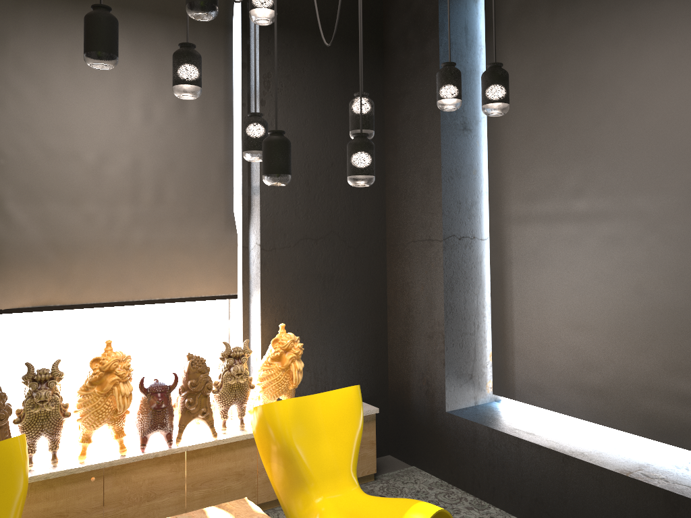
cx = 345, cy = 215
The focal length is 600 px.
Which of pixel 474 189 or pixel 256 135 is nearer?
pixel 256 135

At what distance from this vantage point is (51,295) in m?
3.72

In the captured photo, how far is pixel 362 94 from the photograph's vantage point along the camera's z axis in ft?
9.53

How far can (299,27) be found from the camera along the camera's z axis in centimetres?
449

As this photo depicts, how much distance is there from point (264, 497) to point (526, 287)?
2.22 metres

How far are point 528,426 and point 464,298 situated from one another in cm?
96

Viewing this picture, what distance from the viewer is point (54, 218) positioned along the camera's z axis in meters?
3.74

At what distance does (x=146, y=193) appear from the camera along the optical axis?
4.05m

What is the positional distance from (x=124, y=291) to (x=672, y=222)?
3.37 m

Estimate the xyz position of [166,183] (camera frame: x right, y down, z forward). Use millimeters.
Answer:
(-1239, -221, 4128)

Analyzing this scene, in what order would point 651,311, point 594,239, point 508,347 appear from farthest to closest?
point 508,347 → point 594,239 → point 651,311

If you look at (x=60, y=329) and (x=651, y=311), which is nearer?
(x=651, y=311)

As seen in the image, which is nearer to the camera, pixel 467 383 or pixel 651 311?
pixel 651 311

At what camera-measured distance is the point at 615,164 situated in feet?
11.8

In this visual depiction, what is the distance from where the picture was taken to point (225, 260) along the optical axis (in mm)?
4328

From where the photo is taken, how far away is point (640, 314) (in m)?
3.45

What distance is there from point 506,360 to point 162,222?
2625 millimetres

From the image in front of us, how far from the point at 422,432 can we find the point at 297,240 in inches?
66.9

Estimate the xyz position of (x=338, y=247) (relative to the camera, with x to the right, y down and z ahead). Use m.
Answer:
(-0.05, 0.25, 4.59)

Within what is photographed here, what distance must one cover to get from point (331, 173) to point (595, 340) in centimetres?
218

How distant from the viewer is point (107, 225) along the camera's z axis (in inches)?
154

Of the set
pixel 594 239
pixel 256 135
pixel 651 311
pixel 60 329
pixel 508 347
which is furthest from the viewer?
pixel 508 347

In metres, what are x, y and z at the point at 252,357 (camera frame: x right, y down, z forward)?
(-0.68, 1.03, 4.34)
